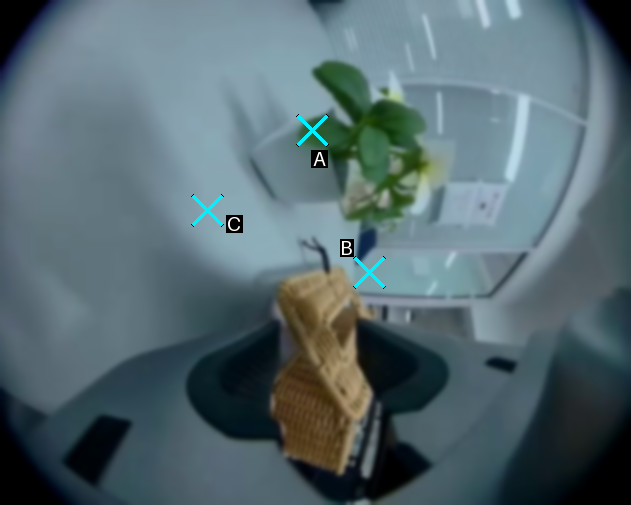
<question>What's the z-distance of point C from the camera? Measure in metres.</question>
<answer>0.082 m</answer>
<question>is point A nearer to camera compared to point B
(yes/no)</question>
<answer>Yes</answer>
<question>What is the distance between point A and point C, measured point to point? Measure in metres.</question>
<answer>0.076 m</answer>
